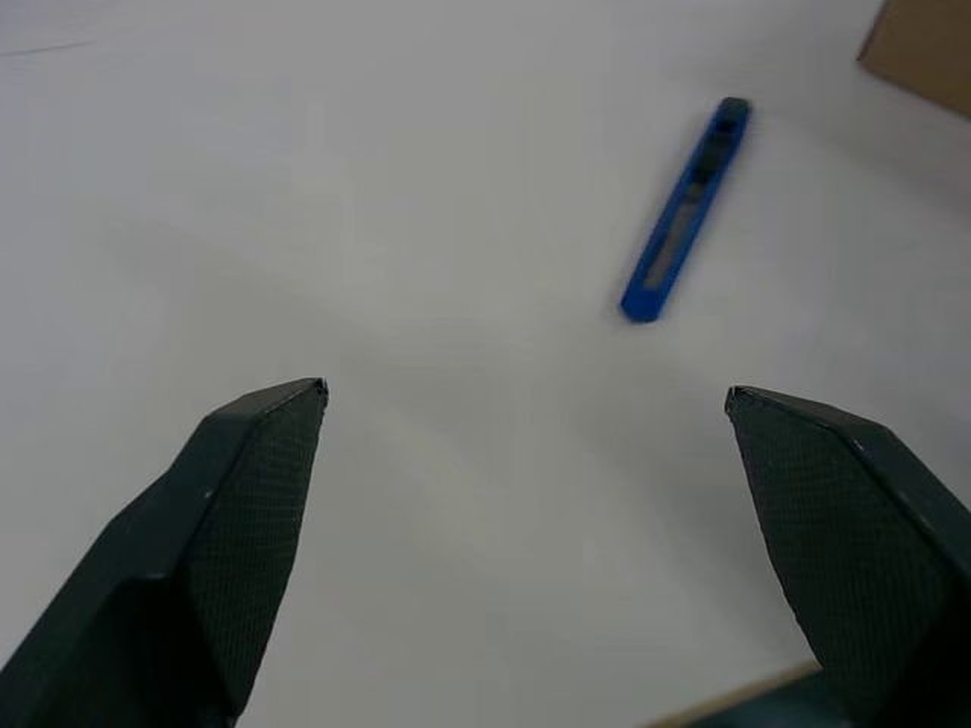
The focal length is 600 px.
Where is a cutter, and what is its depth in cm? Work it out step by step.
Pixel: (686, 214)
Edges: (667, 200), (704, 218)
Size in the image = √((704 − 667)² + (218 − 200)²) = 41 px
Physical size ≈ 1.5 cm
Depth = focal length × physical size / size in the image = 600 × 1.5 / 41 = 22.0 cm
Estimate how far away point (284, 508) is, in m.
0.082
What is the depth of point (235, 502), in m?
0.067
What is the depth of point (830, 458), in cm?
7.3
